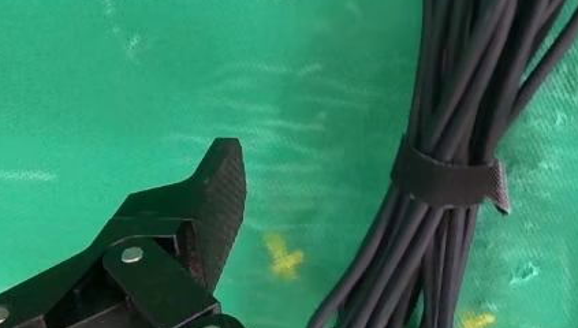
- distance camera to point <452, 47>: 0.144m
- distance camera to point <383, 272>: 0.162m
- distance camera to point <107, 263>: 0.113m
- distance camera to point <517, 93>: 0.154m
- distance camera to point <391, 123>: 0.175m
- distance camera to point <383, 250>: 0.164m
